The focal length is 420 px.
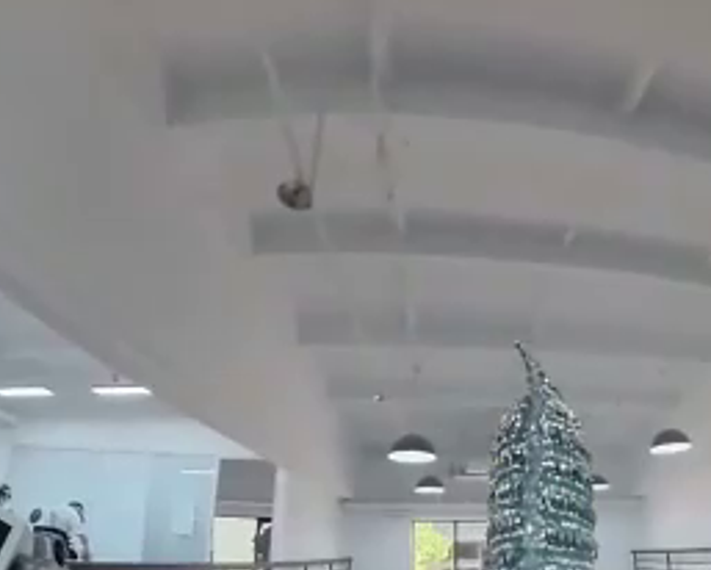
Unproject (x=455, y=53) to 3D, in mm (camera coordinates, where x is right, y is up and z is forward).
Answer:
(483, 1389, 2482)

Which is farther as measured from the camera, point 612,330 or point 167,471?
point 167,471

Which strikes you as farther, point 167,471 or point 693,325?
point 167,471

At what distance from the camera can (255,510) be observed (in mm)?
5603

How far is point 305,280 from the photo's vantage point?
14.904 feet

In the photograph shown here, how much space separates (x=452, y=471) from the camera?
6854 mm

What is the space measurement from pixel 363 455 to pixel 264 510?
2216mm

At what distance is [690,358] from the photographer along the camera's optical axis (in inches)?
154.06

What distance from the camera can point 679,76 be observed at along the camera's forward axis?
6.766ft

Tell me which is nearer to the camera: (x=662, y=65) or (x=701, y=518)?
(x=662, y=65)

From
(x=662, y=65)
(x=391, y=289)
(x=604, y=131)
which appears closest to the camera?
(x=662, y=65)

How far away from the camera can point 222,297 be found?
4.691m

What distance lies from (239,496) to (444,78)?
558.1cm

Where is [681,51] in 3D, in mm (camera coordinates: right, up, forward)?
(1673, 1535, 1947)

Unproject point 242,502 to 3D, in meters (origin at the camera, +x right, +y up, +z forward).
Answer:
(-1.769, -2.864, 5.652)

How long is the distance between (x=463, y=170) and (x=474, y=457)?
5453mm

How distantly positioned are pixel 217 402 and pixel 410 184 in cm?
297.4

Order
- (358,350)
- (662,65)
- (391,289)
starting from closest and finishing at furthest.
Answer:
(662,65)
(391,289)
(358,350)

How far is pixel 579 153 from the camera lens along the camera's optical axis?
2.802 metres

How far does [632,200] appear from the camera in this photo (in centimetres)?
297.5

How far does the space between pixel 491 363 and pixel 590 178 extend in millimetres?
2823

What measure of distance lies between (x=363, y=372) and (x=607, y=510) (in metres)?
5.276

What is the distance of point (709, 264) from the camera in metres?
3.181
